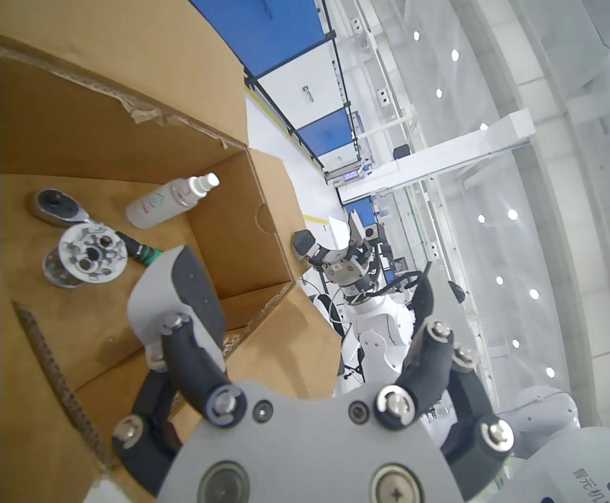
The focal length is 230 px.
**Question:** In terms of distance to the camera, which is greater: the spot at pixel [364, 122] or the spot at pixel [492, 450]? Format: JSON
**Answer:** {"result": "spot at pixel [364, 122]"}

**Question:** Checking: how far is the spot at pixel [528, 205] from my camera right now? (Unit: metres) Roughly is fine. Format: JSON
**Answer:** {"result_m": 4.1}

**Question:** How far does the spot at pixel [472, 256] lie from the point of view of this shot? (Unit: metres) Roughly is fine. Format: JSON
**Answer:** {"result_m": 5.7}

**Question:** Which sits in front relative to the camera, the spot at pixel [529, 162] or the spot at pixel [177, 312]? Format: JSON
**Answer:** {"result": "spot at pixel [177, 312]"}

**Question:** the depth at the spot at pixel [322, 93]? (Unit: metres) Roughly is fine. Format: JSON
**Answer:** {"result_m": 3.0}

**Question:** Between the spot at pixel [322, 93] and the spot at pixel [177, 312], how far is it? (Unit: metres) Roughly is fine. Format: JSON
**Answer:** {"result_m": 3.7}

